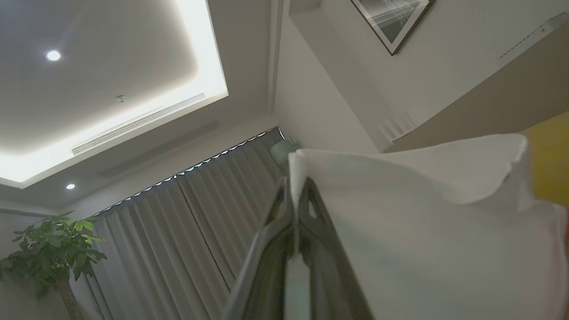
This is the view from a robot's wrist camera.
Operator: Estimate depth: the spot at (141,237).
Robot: That's 3.22 meters.
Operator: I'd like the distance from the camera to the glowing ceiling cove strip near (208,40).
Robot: 2.28 meters, roughly.
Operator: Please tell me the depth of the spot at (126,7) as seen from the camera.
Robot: 1.72 meters, roughly.
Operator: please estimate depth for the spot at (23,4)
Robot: 1.40 meters, roughly.
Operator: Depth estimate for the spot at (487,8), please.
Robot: It's about 1.03 meters away.
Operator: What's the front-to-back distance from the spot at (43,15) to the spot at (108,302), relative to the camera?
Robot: That's about 1.47 meters.
